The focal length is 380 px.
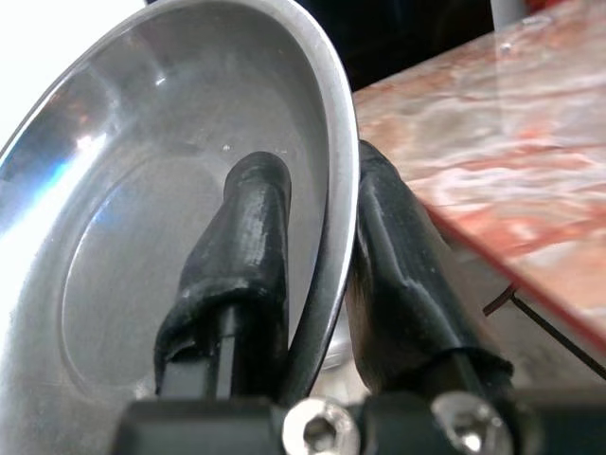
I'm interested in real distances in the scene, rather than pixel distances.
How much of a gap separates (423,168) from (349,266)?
0.368m

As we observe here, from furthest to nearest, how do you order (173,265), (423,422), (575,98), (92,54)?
1. (575,98)
2. (92,54)
3. (173,265)
4. (423,422)

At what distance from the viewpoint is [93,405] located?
13.4 cm

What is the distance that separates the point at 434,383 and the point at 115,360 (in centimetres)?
11.5

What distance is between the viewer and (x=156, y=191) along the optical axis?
0.517 ft

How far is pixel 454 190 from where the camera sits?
1.145 ft

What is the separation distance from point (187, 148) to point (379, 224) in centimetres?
11.5

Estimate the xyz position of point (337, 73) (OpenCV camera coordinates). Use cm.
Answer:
(0.8, -3.4, 8.6)

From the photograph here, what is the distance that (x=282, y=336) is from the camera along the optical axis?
63 mm

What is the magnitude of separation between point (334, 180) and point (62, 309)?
5.82 inches

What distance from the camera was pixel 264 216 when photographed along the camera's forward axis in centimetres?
6.6

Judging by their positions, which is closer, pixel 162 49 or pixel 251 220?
pixel 251 220

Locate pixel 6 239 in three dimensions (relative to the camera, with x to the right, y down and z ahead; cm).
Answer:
(-13.8, 0.8, 17.6)

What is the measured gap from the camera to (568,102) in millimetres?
401

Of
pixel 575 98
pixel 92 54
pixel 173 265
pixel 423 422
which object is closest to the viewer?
pixel 423 422

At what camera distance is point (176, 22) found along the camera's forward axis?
0.146 m

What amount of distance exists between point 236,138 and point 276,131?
2.2 centimetres

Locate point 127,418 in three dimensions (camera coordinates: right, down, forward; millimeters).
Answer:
(-24, 27, 53)

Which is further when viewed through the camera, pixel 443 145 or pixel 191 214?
pixel 443 145

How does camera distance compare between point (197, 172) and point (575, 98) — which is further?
point (575, 98)

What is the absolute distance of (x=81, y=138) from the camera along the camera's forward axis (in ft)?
0.597

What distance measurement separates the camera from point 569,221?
0.263m

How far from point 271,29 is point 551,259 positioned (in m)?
0.223
